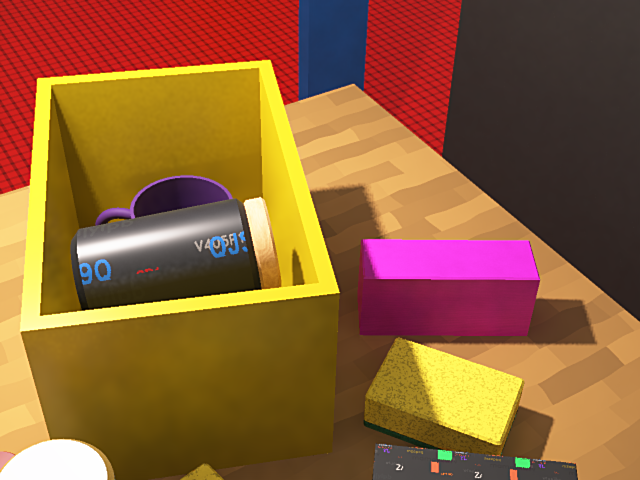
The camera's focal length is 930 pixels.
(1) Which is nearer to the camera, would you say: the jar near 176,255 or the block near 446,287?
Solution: the jar
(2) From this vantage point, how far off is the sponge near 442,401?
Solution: 70.3 cm
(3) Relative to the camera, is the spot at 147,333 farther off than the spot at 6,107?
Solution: no
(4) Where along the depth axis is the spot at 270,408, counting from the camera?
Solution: 66.3 cm
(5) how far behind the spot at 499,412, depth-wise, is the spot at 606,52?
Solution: 27.8 cm
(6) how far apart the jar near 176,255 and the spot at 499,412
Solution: 26.8 cm
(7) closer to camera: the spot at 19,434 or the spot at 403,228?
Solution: the spot at 19,434
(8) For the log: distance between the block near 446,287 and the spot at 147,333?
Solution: 27.8 cm
